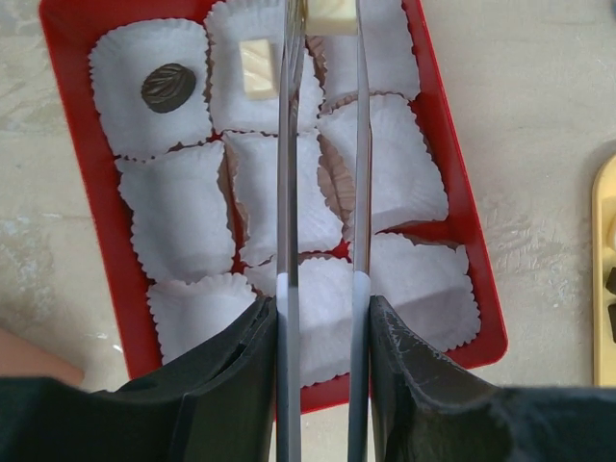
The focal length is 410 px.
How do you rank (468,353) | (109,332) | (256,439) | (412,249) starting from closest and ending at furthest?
(256,439), (468,353), (412,249), (109,332)

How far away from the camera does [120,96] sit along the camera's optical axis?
26.9 cm

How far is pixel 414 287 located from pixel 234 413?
20.0 cm

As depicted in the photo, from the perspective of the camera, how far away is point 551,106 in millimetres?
269

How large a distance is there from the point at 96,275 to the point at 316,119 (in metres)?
0.178

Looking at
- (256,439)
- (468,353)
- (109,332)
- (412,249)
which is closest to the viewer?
(256,439)

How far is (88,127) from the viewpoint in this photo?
24.4cm

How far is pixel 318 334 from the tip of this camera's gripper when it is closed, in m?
0.118

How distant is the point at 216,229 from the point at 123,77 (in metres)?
0.112

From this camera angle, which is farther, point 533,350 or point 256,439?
point 533,350

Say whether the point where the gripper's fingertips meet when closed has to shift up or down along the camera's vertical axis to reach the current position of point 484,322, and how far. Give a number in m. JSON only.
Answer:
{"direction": "down", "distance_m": 0.029}

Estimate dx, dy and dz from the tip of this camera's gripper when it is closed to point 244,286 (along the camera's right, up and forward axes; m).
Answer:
(-0.044, -0.008, 0.110)

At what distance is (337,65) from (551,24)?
0.503ft

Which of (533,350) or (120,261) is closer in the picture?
(120,261)

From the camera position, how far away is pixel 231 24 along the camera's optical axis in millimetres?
267

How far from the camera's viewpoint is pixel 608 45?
267mm

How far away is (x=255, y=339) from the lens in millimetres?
103

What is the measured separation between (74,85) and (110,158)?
0.141 ft

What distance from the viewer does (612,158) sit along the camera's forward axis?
0.253 meters

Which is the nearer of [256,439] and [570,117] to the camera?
[256,439]

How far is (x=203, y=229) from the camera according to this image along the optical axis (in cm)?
26.2

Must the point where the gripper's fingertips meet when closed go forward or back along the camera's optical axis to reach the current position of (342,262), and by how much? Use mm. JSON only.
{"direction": "forward", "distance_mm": 111}

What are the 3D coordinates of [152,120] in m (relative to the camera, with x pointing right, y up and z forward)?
(-0.097, 0.069, 0.269)

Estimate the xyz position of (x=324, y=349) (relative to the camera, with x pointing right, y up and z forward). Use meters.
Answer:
(0.011, -0.075, 0.259)

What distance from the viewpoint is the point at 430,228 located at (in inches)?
10.36

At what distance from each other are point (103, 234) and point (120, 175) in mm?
50

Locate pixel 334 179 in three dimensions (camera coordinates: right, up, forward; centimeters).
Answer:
(1.7, 3.3, 26.4)
